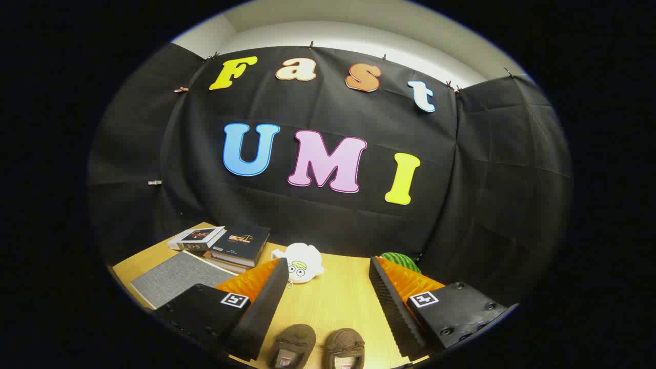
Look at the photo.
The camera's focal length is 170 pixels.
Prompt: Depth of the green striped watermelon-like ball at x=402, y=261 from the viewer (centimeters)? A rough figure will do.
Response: Somewhere near 52 centimeters.

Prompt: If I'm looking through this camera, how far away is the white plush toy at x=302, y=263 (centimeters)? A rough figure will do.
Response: Looks like 51 centimeters.

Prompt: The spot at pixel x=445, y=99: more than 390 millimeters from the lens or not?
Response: yes

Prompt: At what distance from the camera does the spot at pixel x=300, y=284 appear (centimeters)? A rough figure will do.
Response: Roughly 50 centimeters.

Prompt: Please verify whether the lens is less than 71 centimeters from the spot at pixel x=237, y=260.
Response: yes

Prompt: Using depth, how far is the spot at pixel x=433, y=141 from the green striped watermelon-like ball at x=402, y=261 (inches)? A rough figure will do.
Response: About 32 inches, straight-line.

